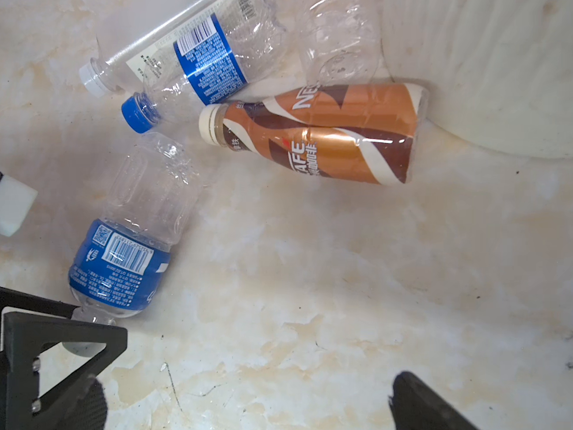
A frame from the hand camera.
### Which way, right or left, would I slide the gripper in a photo edit to move it toward the brown-labelled bottle located at (331,133)?
Right.

### If a marble started at the blue label located at (119,264) and rolled straight toward the right edge of the photo, would it cross the photo's centre line?
Yes.

### Turning the photo upside down by spinning it 180 degrees, on which side would the bin located at (523,60) appear, left or right?
Left.

### A tray lid slides in from the camera's right side. Which is hidden first: the blue label located at (119,264) or the brown-labelled bottle located at (331,133)?
The brown-labelled bottle.

